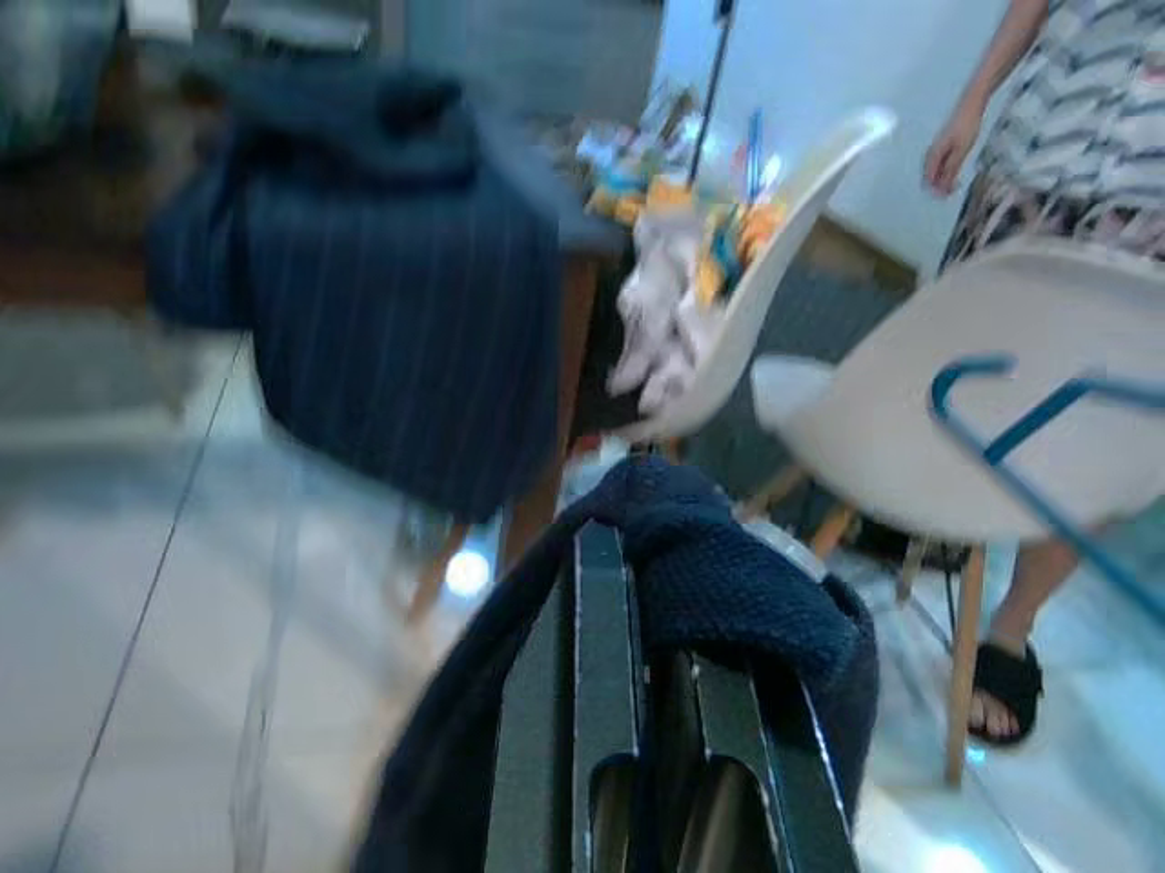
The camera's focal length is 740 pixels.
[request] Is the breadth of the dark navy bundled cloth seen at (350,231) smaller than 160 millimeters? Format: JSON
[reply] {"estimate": false}
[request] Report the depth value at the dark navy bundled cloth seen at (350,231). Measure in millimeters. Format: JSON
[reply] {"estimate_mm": 478}
